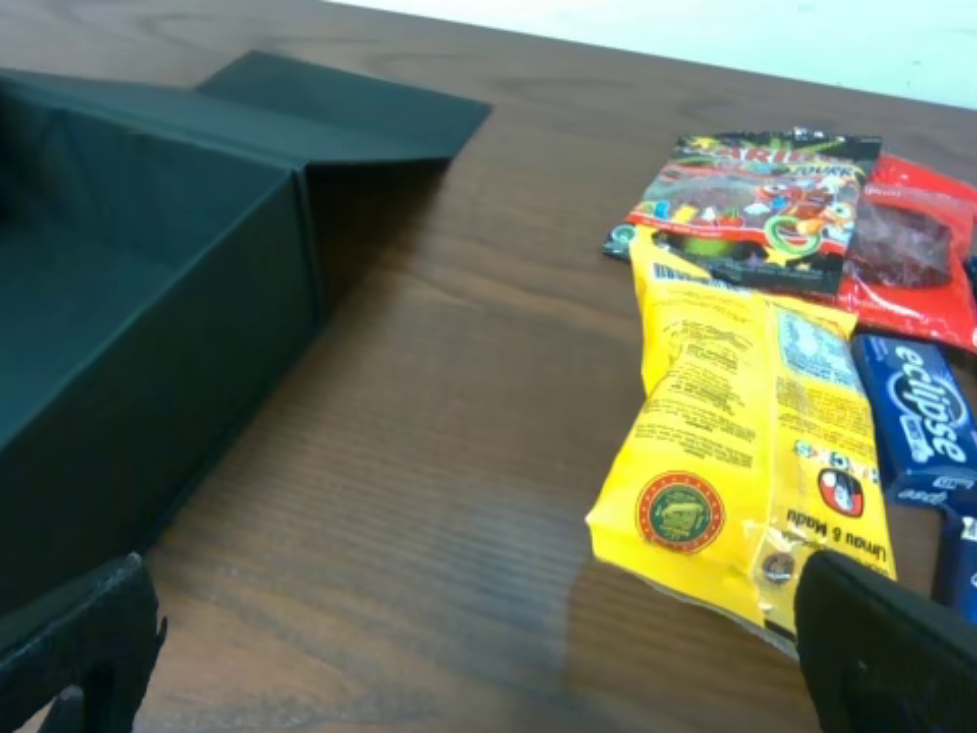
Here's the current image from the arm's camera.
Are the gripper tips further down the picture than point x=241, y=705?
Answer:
No.
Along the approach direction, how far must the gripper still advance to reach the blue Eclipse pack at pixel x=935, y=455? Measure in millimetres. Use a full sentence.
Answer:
Along where the gripper points, the separation between its tips and the blue Eclipse pack at pixel x=935, y=455 is 145 millimetres.
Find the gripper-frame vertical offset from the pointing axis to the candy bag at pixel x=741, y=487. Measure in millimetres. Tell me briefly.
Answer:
It's 56 millimetres down.
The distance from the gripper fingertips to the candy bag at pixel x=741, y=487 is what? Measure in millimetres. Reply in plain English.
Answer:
Straight-line range from the fingertips to the candy bag at pixel x=741, y=487: 153 millimetres.
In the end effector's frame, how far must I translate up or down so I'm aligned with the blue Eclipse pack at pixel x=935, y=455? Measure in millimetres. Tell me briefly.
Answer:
Move 66 millimetres down.
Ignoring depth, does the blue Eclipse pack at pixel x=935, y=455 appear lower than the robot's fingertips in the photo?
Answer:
No.
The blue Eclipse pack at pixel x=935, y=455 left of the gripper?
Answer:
no
